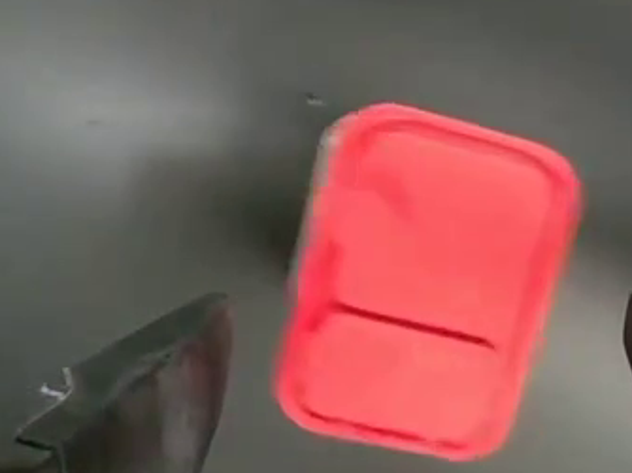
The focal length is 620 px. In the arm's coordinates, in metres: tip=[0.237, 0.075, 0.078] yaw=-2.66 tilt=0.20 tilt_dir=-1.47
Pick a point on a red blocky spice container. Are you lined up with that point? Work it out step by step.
Red blocky spice container: pixel (446, 206)
Going straight down, the gripper lands at: (435, 309)
Error right in the image ≈ 0.001 m
Error up in the image ≈ 0.020 m
Image right, in the arm's axes = (cos(yaw), sin(yaw)) = (cos(-2.66), sin(-2.66)) = (-0.886, -0.463)
Image up, in the arm's axes = (-sin(yaw), cos(yaw)) = (0.463, -0.886)
Move = error right · image right + error up · image up = 0.001 · (-0.886, -0.463) + 0.020 · (0.463, -0.886) = (0.008, -0.018) m
Target = tip + move = (0.237, 0.075) + (0.008, -0.018) = (0.245, 0.057) m
Distance to move = √(0.008² + (-0.018)²) = 0.01970 m
Lined up (within 0.02 m)? 0.01970 < 0.02, so yes
